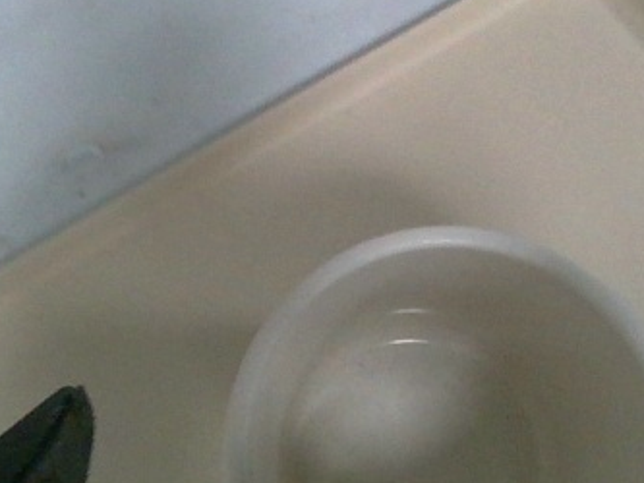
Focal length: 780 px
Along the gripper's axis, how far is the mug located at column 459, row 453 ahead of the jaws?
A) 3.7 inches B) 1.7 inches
A
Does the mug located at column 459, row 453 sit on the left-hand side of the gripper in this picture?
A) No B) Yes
A
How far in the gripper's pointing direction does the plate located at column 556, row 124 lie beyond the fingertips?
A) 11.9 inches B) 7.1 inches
B
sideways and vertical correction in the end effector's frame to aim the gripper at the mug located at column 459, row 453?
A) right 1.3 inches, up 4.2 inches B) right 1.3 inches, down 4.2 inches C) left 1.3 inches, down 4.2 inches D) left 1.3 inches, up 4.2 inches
B
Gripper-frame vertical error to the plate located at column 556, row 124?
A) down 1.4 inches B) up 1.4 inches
A
